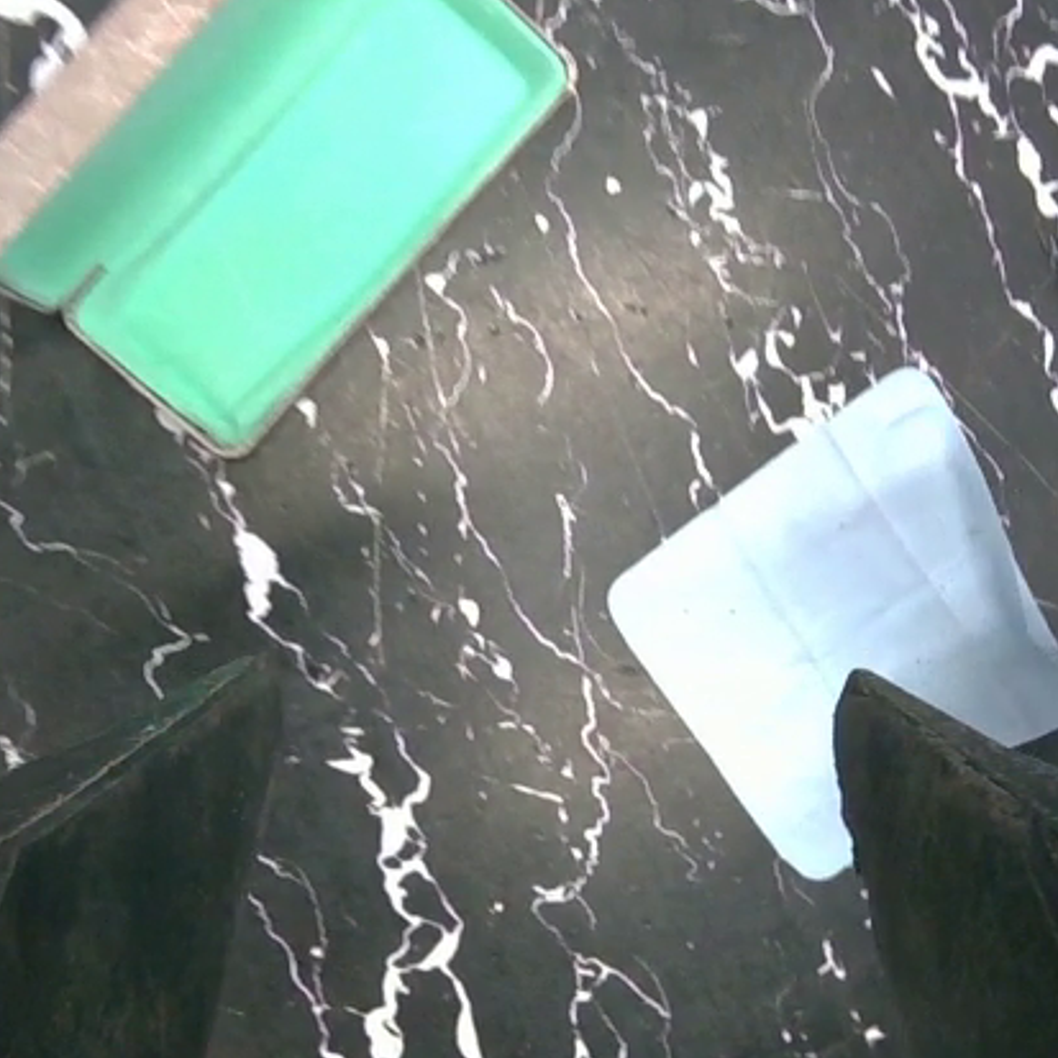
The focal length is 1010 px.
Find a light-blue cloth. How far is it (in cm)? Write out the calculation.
Position in the image: (859, 552)
Edge pixels: (696, 736), (1003, 532)
Size in the image = sqrt((1003 - 696)^2 + (736 - 532)^2) = 369 px
Physical size: about 13.4 cm
Distance from the camera = focal length * physical size / size in the image = 1010 * 13.4 / 369 = 36.7 cm
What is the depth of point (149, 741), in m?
0.11
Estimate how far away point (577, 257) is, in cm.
32.9
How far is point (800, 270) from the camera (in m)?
0.34
